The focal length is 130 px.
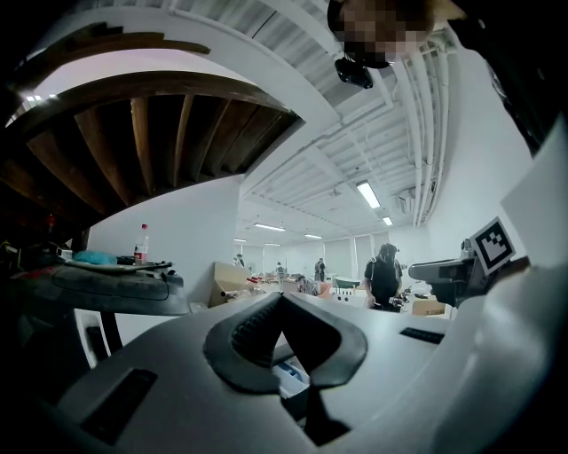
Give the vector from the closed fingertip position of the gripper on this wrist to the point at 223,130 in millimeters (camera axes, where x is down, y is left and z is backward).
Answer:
(-907, 520, -860)

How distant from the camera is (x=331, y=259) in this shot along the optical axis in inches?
198.79

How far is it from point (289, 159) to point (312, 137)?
409 millimetres

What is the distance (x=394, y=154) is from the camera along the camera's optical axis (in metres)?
1.486

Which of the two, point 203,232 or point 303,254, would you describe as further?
point 303,254

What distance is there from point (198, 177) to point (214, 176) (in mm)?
254

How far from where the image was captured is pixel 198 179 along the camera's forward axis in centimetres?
148.0

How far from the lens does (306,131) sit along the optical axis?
3.693 ft

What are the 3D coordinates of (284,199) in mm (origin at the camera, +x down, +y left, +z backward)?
(-671, -72, -3118)

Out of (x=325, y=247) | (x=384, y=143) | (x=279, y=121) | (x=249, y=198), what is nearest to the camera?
(x=279, y=121)

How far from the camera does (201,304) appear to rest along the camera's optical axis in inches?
45.57

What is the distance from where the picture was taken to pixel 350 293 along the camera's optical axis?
9.749 ft

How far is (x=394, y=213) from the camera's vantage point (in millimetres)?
3508

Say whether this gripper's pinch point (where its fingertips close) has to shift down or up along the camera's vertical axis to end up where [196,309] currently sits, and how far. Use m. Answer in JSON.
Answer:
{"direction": "down", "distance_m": 0.714}

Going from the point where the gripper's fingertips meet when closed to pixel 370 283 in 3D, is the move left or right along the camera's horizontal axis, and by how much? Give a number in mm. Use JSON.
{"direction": "right", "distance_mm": 1176}

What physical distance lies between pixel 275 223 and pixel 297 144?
3256 millimetres

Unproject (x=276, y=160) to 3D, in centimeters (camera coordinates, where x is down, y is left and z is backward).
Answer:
(-83.4, 6.2, -156.8)

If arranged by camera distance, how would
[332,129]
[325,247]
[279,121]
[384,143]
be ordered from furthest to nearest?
1. [325,247]
2. [384,143]
3. [279,121]
4. [332,129]

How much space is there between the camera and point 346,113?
2.918ft

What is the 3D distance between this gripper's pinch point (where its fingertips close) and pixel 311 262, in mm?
5376

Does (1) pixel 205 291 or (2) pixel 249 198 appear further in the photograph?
(2) pixel 249 198

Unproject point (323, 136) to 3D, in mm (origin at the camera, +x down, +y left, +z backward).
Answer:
(-913, -424, -1162)

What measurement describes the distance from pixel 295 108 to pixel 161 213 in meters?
1.703

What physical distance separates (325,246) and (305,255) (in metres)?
0.890

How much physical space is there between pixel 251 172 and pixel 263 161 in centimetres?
30.1

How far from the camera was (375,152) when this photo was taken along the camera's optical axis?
1.516 metres

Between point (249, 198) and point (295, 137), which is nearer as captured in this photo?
point (295, 137)
